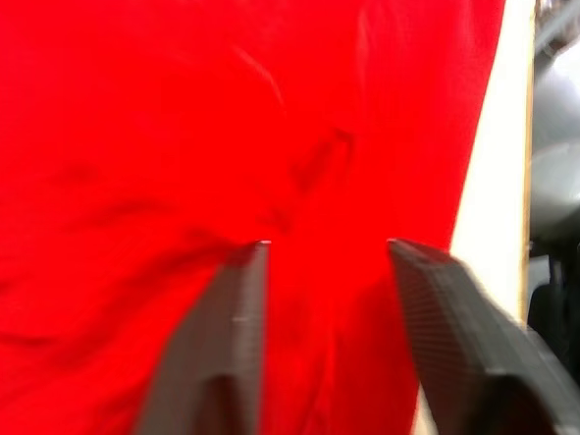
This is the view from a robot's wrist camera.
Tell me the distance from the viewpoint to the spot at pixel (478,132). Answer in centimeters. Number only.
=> 15.8
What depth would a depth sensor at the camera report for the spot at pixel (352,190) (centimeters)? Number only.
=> 12.1
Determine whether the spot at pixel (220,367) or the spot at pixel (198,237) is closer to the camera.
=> spot at pixel (220,367)
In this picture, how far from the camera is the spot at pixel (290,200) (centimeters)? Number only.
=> 11.5
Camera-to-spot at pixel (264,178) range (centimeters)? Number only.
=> 11.6
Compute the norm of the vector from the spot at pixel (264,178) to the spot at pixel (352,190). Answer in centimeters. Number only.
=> 2.8
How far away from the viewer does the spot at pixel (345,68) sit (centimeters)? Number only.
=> 14.0
